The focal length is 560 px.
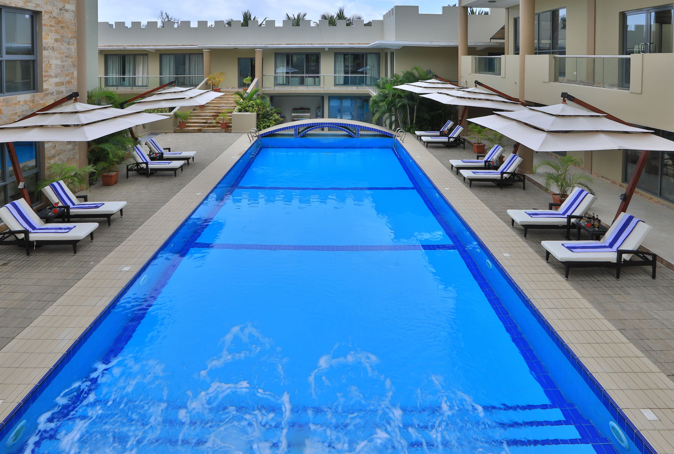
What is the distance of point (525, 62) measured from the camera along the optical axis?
53.7ft

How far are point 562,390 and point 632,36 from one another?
11.3 meters

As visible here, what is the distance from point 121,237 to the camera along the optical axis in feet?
32.6

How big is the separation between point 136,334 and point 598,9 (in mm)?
14749

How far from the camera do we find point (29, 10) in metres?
11.3

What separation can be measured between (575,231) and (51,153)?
428 inches

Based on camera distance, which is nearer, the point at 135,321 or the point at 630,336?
the point at 630,336

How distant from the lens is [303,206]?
13242 mm

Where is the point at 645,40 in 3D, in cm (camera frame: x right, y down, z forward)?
(730, -441, 1330)

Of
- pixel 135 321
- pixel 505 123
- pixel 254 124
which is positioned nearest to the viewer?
pixel 135 321

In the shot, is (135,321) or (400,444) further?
(135,321)

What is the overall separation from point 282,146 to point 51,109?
1161cm

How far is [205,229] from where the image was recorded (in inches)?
448

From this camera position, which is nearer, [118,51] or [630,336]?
[630,336]

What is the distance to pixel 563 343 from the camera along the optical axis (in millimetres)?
6223

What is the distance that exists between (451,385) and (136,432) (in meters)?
3.27

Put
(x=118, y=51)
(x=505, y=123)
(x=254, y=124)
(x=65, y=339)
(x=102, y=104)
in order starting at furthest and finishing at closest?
(x=118, y=51), (x=254, y=124), (x=102, y=104), (x=505, y=123), (x=65, y=339)

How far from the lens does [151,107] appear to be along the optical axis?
15.0 m

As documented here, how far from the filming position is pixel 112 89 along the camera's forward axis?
30.6 m

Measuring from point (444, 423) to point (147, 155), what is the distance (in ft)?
46.3

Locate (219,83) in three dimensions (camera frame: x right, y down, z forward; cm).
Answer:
(-660, -803, 3145)

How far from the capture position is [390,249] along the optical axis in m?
10.3

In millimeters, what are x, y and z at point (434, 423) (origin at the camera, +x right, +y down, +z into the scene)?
(949, 1915, 5496)
